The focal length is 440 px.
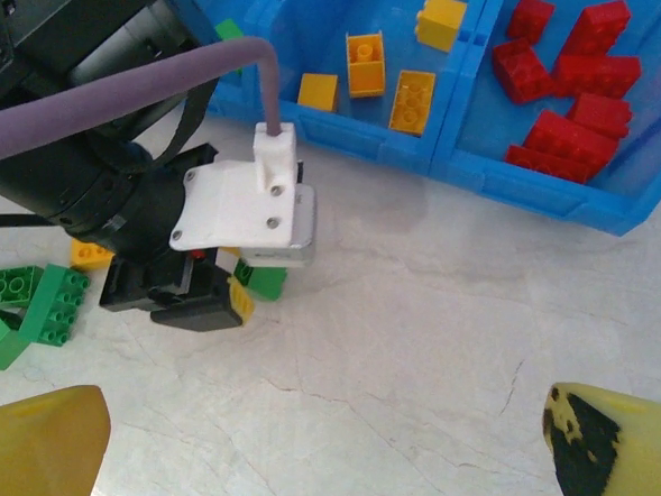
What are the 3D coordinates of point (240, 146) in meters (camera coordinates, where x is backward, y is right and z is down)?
(-0.418, -0.086, -0.097)

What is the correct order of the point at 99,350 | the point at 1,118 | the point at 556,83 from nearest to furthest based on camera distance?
1. the point at 1,118
2. the point at 99,350
3. the point at 556,83

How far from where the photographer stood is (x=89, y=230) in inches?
8.47

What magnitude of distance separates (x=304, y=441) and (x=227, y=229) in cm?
18.9

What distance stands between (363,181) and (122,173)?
22.8 centimetres

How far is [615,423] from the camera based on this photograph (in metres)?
0.073

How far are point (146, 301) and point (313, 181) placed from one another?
20.1cm

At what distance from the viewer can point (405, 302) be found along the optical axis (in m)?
0.358

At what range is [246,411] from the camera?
1.116 feet

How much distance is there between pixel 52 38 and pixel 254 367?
26.5cm

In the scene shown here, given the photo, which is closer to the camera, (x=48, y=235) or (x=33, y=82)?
(x=33, y=82)

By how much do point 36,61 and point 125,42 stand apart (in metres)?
0.031

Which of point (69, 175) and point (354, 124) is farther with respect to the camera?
point (354, 124)

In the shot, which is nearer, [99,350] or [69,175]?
[69,175]

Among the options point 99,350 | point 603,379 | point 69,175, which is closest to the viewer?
point 69,175

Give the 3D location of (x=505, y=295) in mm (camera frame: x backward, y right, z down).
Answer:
(-353, 139, 38)

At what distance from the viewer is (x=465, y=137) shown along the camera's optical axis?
0.400 metres

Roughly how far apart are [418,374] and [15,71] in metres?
0.304

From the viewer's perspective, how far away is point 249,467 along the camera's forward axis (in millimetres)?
327

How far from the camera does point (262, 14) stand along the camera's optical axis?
32.8 centimetres

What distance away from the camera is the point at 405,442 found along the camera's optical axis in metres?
0.324

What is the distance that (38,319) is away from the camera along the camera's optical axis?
34.4cm

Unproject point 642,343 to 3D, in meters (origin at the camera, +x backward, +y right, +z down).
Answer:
(-0.334, 0.233, 0.072)
